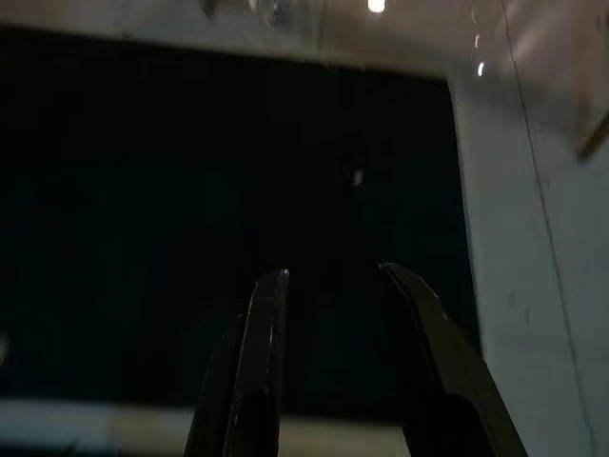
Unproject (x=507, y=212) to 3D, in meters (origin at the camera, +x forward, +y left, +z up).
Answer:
(0.820, -0.429, 0.025)

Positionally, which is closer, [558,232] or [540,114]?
[558,232]

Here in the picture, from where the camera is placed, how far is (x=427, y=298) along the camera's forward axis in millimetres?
86

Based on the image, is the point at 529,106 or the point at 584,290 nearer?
the point at 584,290

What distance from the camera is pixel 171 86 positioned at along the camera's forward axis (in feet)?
2.94

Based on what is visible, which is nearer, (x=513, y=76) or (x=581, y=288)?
(x=581, y=288)

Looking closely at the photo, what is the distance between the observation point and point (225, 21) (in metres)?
1.01

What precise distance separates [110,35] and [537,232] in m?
1.09

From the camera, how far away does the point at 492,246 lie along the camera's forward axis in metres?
0.78

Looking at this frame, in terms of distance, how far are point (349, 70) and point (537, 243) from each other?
579 millimetres

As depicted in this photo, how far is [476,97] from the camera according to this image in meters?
0.95

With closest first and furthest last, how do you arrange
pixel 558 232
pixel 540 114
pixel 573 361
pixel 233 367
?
1. pixel 233 367
2. pixel 573 361
3. pixel 558 232
4. pixel 540 114

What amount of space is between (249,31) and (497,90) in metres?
0.64

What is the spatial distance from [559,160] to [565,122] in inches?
4.75

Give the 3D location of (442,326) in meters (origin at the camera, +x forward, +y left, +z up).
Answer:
(0.079, -0.028, -0.021)

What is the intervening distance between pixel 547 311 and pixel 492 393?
0.81 m

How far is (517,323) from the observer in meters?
0.72

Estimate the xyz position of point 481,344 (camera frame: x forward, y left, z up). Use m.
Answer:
(0.693, -0.315, -0.213)

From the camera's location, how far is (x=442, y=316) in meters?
0.08

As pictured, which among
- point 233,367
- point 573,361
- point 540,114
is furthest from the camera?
point 540,114

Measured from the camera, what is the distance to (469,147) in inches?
34.76

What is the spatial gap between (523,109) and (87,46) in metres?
1.07

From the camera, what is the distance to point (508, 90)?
0.97 meters
